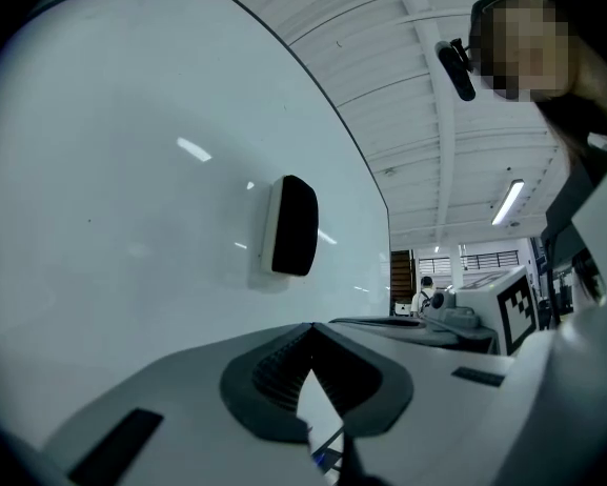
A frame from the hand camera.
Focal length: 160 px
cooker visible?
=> no
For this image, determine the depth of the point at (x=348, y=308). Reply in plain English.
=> Its depth is about 32.2 cm.
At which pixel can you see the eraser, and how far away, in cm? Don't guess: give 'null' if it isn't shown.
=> (x=289, y=225), 17.0 cm
